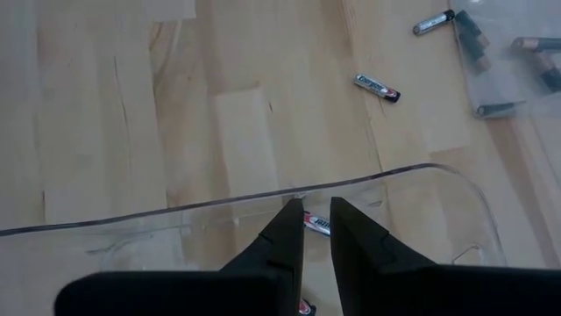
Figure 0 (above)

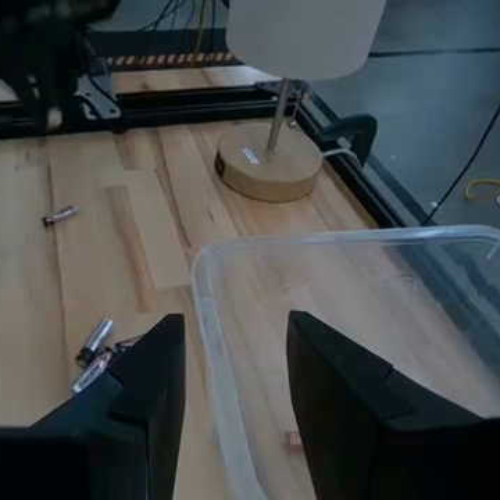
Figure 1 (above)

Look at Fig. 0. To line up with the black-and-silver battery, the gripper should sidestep right.
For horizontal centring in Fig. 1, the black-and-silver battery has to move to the right.
